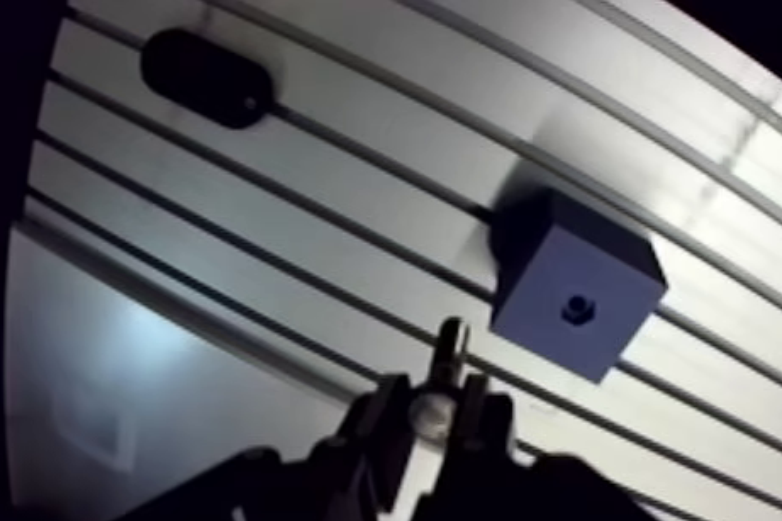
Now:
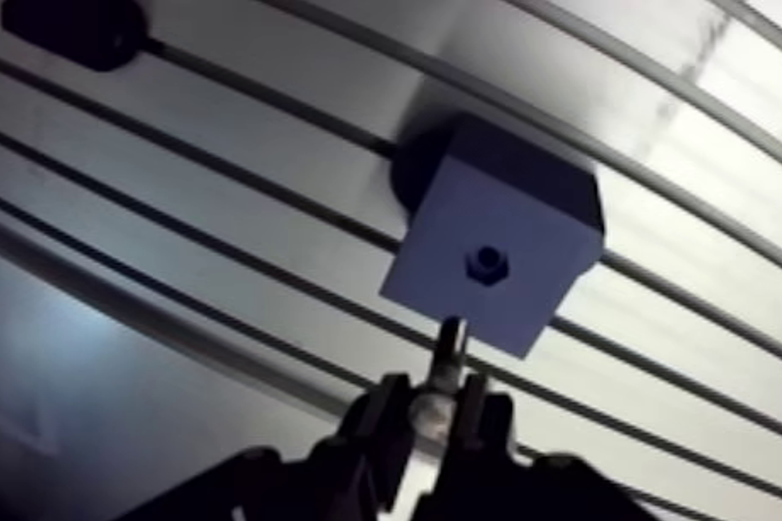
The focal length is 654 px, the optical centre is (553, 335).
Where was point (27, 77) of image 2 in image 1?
[148, 123]
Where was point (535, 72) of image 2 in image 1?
[608, 158]
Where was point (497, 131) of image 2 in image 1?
[577, 204]
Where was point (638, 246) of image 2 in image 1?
[681, 299]
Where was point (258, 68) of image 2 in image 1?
[378, 139]
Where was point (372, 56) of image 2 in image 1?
[477, 138]
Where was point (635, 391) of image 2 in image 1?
[671, 418]
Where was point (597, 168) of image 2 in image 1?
[652, 236]
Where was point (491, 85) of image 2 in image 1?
[572, 167]
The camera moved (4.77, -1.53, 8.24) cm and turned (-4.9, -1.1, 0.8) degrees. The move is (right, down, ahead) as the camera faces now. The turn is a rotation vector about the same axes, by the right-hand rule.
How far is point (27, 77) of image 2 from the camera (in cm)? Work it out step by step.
In image 1: (148, 123)
Lens distortion: too large to triangulate
Depth: about 28.1 cm
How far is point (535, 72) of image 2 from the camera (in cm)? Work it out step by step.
In image 1: (608, 158)
Lens distortion: too large to triangulate
Depth: about 29.6 cm
